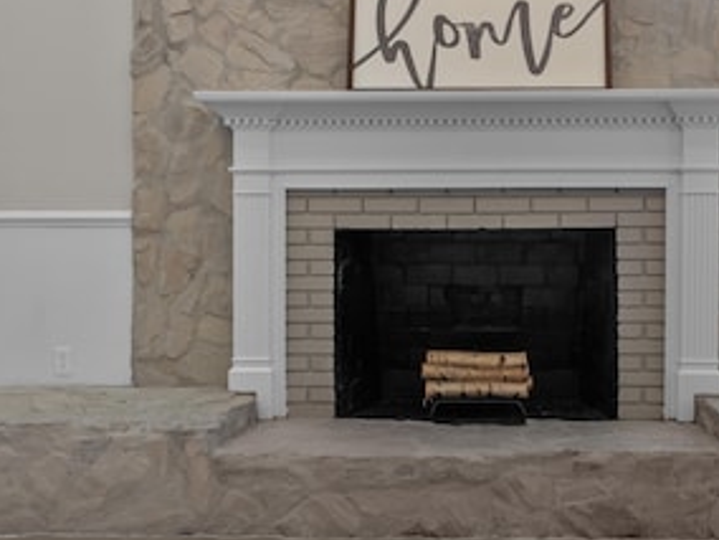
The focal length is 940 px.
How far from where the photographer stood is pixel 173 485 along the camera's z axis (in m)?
3.63

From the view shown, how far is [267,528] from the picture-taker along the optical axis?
356 cm

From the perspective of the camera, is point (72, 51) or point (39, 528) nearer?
point (39, 528)

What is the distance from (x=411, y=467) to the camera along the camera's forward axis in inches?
136

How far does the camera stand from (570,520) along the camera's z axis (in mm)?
3390

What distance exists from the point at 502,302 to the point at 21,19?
258cm

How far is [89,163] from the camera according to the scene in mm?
4499

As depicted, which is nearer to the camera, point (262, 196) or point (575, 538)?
point (575, 538)

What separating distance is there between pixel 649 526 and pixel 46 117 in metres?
3.21

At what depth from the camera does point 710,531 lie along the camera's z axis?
332cm

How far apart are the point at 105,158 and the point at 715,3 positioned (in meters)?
2.85

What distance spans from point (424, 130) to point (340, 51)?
57 cm

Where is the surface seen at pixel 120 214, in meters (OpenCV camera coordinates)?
(-1.08, -0.26, 4.47)

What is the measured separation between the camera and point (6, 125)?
4561 millimetres

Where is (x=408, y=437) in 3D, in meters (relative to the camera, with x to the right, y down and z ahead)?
(0.20, 0.67, 3.74)

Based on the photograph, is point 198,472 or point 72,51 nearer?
point 198,472

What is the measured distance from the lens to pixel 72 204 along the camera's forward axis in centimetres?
452

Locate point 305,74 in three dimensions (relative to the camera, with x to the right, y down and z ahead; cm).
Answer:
(-23, -88, 428)

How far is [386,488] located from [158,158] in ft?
6.26

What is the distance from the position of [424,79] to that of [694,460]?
1956 mm

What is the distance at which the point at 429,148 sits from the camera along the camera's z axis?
4018mm
